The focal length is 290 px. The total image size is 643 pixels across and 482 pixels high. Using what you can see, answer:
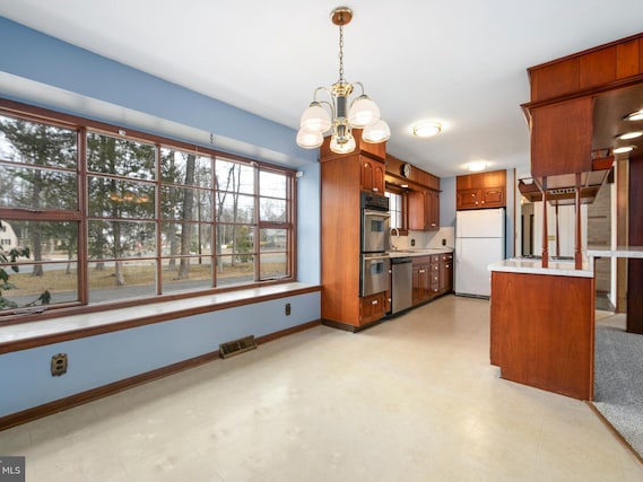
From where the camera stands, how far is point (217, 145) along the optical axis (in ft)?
10.4

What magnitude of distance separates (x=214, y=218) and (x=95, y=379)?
1.80 metres

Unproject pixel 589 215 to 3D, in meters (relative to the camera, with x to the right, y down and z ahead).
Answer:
(5.27, -0.52, 6.01)

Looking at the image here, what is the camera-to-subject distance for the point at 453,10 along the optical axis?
1818 mm

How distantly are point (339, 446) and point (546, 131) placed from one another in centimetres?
271

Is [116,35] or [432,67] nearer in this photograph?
[116,35]

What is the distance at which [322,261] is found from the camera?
158 inches

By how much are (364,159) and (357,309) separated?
1908 mm

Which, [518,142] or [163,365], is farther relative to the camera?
[518,142]

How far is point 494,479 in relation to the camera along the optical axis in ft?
4.65

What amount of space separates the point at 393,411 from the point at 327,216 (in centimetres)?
251

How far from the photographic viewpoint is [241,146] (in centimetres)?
324

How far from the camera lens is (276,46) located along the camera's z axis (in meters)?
2.13

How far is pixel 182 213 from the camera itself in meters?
3.01

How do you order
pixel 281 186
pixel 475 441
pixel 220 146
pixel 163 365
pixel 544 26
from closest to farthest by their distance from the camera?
1. pixel 475 441
2. pixel 544 26
3. pixel 163 365
4. pixel 220 146
5. pixel 281 186

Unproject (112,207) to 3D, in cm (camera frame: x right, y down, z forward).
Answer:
(-188, -30, 252)

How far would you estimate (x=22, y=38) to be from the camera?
1.80 m

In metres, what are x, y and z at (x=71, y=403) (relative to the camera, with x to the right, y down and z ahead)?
(-1.73, 1.13, 1.93)

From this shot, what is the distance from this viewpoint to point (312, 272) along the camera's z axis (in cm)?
408

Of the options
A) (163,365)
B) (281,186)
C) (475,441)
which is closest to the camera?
(475,441)

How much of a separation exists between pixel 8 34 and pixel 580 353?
441cm

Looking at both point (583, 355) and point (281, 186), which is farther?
point (281, 186)

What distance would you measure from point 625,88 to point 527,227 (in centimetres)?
440
